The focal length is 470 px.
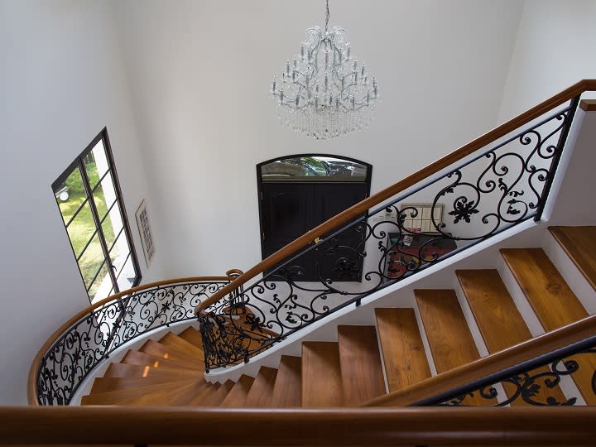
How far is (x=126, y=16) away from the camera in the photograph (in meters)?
6.13

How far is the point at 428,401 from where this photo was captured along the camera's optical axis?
1754 millimetres

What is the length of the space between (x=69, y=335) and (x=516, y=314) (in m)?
4.08

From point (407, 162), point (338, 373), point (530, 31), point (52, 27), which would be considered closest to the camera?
point (338, 373)

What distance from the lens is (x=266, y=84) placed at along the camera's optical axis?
6575 millimetres

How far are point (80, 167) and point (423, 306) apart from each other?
395 centimetres

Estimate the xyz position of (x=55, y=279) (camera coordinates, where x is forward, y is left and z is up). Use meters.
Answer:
(4.43, 2.29, -0.53)

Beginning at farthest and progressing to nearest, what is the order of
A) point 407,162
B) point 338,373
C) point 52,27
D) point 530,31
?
1. point 407,162
2. point 530,31
3. point 52,27
4. point 338,373

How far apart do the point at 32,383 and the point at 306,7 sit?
17.1 ft

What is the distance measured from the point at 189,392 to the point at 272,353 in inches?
43.0

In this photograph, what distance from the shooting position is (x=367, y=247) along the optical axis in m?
7.88

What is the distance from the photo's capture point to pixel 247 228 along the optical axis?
7.84 m

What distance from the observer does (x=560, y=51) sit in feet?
17.4

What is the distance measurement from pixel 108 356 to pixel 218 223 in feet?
9.72

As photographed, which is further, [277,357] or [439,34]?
[439,34]

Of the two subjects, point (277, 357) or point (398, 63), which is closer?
point (277, 357)

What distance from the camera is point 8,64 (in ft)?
12.3

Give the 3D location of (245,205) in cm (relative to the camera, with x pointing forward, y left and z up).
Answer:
(762, 86, 29)

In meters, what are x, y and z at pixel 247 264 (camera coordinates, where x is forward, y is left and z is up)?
(8.23, 0.88, -0.72)

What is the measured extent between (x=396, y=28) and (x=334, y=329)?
4.35 meters

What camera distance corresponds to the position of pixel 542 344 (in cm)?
154

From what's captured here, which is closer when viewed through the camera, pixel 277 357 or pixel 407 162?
pixel 277 357

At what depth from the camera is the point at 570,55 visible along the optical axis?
512cm
